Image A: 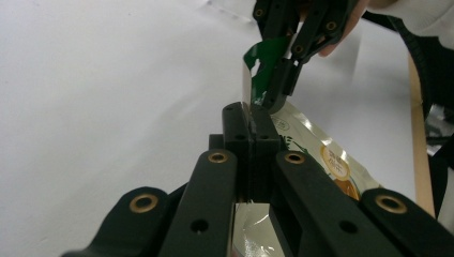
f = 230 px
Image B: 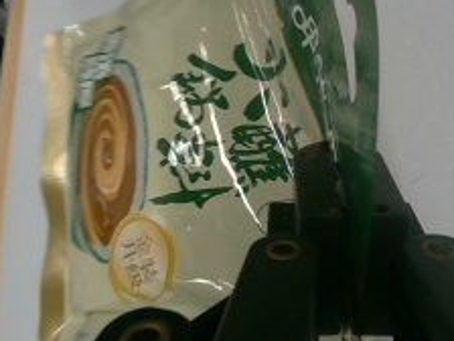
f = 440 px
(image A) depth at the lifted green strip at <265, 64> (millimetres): 153
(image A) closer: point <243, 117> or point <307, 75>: point <243, 117>
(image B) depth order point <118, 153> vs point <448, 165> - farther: point <118, 153>
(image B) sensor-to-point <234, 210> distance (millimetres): 158
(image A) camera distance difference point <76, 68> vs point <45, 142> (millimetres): 54
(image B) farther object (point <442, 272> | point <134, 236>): point <134, 236>
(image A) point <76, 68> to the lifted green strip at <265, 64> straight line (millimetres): 180
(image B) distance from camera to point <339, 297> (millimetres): 79
